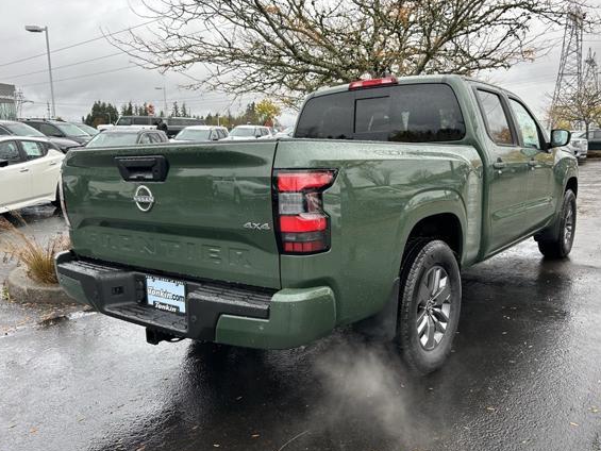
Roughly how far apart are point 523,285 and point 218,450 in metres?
3.91

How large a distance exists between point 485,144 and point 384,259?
5.57ft

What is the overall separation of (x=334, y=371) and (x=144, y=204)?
167 centimetres

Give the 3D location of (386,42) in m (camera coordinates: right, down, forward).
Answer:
(1.51, -3.21, 9.32)

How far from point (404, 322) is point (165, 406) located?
59.6 inches

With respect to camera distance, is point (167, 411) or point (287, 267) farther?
point (167, 411)

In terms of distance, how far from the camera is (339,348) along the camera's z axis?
3.95m

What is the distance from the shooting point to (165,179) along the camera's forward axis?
2.82m

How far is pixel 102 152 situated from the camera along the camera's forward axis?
10.3ft

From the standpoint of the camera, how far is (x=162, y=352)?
157 inches

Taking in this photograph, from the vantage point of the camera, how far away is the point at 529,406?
3.02 meters

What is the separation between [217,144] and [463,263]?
214 centimetres

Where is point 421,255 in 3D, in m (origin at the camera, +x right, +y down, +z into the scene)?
(0.74, 0.19, 3.23)

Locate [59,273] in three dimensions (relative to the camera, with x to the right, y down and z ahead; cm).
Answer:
(-157, 32, 350)

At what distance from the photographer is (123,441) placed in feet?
9.29

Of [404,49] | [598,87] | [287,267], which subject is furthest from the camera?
[598,87]

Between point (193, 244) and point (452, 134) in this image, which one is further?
point (452, 134)

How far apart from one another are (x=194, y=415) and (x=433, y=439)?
135cm

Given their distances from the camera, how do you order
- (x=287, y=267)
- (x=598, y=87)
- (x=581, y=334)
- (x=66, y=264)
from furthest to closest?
1. (x=598, y=87)
2. (x=581, y=334)
3. (x=66, y=264)
4. (x=287, y=267)

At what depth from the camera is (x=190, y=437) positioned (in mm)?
2839

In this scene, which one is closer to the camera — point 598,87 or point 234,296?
point 234,296

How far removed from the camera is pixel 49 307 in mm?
5088

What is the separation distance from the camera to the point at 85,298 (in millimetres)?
3260
